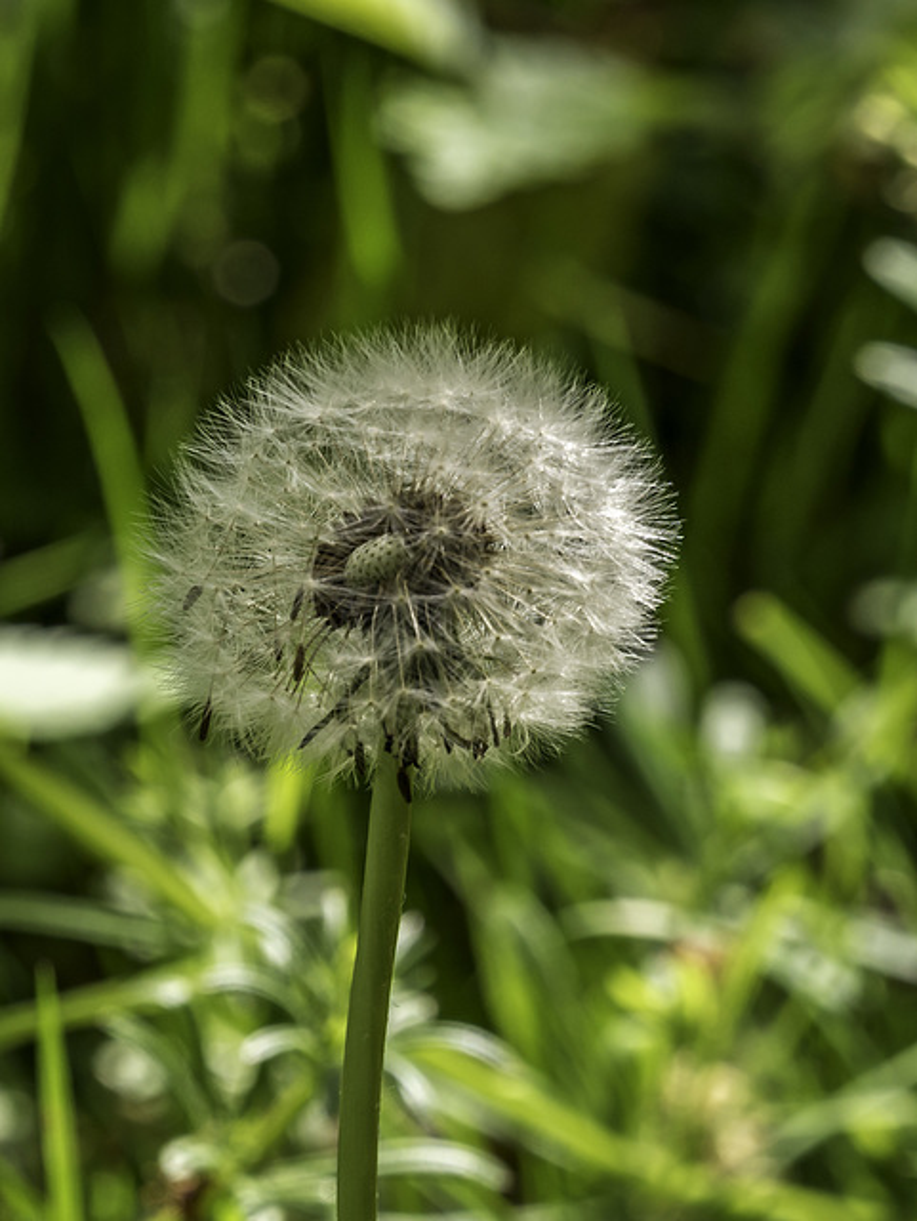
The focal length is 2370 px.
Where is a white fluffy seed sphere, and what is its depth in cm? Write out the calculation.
Pixel: (410, 556)
Edge pixels: (155, 598), (670, 517)
Size in pixels = sqrt((670 - 155)**2 + (598 - 517)**2) = 521 px
True size ~ 4.6 cm
Distance from the camera = focal length * true size / size in pixels = 2370 * 4.6 / 521 = 20.9 cm
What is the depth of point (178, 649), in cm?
21.3
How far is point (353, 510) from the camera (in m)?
0.204
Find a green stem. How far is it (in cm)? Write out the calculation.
Pixel: (372, 996)
Edge pixels: (349, 1218), (391, 760)
Size in pixels = sqrt((391 - 349)**2 + (1218 - 760)**2) = 460 px
True size ~ 3.6 cm
Distance from the camera = focal length * true size / size in pixels = 2370 * 3.6 / 460 = 18.5 cm
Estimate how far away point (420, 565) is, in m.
0.198
